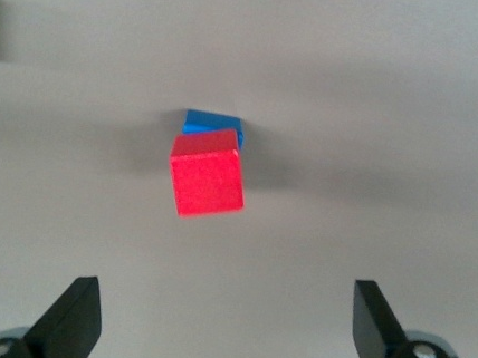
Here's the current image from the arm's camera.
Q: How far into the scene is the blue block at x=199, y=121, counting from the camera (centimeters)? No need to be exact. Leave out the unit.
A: 38
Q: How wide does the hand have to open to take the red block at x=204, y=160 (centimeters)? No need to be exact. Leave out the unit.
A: 5
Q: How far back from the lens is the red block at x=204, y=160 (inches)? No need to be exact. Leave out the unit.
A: 13
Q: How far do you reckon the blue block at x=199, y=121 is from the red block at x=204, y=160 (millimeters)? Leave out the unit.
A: 68
